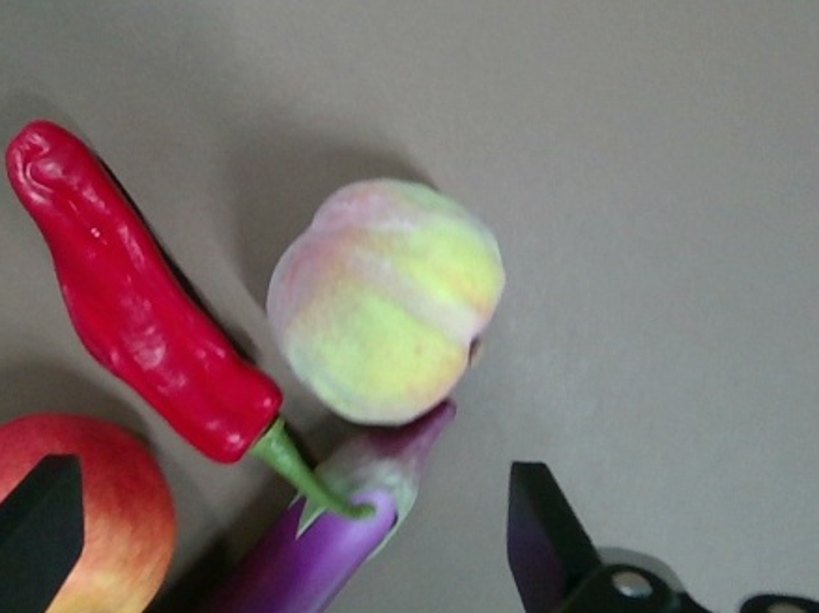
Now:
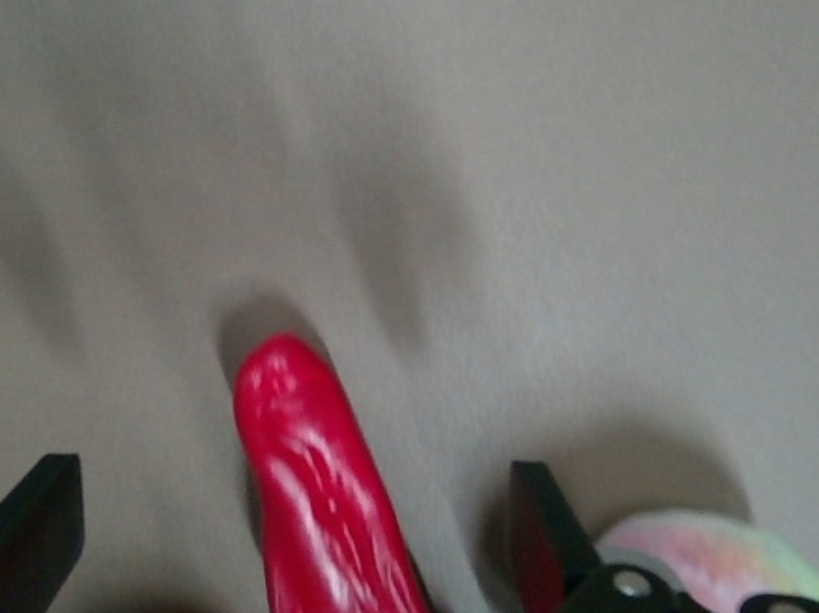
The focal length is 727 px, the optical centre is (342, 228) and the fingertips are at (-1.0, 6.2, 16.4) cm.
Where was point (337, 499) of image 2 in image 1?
[99, 228]
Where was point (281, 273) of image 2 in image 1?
[33, 77]
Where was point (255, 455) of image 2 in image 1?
[31, 208]
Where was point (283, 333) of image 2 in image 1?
[38, 119]
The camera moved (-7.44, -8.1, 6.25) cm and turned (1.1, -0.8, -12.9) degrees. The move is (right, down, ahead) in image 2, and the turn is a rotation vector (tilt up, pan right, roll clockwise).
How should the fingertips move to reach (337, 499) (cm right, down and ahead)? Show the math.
Match in image 1: (99, 228)
Lens distortion: small
With the camera's turn undone = (99, 228) rotated by (-1.1, 0.8, 12.9) degrees = (115, 189)
Shift in y = 189 − 499 = -310 px
Pixels from centre = 189 − 228 = -39 px
Depth = (focal length × move down − pixels from centre × move ahead) ÷ shift = (727 × (-8.1) − (-39) × 6.25) ÷ (-310) = (-5888.7 − (-243.75)) ÷ (-310) = -5644.95 ÷ (-310) = 18.2 cm
Right of the camera = (x − centre x) × depth ÷ focal length = (337 − 342) × 18.2 ÷ 727 = -0.1 cm
Down from the camera = (y − centre y) × depth ÷ focal length = (499 − 228) × 18.2 ÷ 727 = 6.8 cm
Offset = (right, down, depth) − fingertips = (-0.1, 6.8, 18.2) − (-1.0, 6.2, 16.4) = (0.9, 0.6, 1.8) cm
Would closing now pinch that exact spot? no
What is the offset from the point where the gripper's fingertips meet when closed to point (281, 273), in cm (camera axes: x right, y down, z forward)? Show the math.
Match in image 1: (33, 77)
Lens distortion: small
With the camera's turn undone = (33, 77) rotated by (-1.1, 0.8, 12.9) degrees = (86, 29)
Shift in y = 29 − 273 = -244 px
Pixels from centre = 29 − 228 = -199 px
Depth = (focal length × move down − pixels from centre × move ahead) ÷ shift = (727 × (-8.1) − (-199) × 6.25) ÷ (-244) = (-5888.7 − (-1243.75)) ÷ (-244) = -4644.95 ÷ (-244) = 19.0 cm
Right of the camera = (x − centre x) × depth ÷ focal length = (281 − 342) × 19.0 ÷ 727 = -1.6 cm
Down from the camera = (y − centre y) × depth ÷ focal length = (273 − 228) × 19.0 ÷ 727 = 1.2 cm
Offset = (right, down, depth) − fingertips = (-1.6, 1.2, 19.0) − (-1.0, 6.2, 16.4) = (-0.6, -5.0, 2.6) cm
Would closing now pinch that exact spot? no
